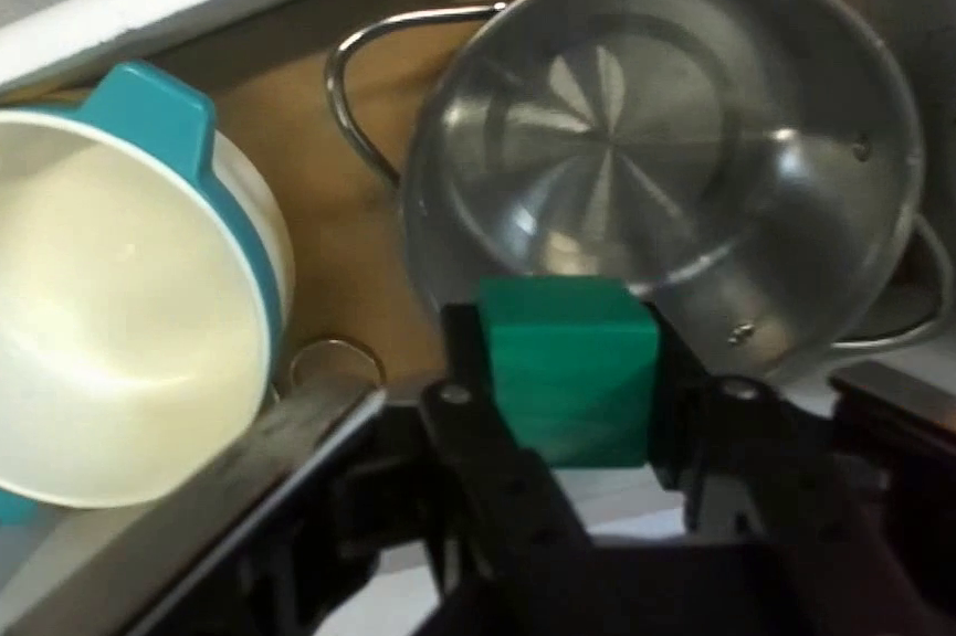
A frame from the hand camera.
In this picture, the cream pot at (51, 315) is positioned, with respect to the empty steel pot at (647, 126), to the left.
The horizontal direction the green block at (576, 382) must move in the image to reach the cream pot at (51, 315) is left.
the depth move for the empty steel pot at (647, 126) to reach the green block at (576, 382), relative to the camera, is closer
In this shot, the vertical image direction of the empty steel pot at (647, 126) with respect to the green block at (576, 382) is up.
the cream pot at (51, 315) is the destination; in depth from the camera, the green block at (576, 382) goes farther
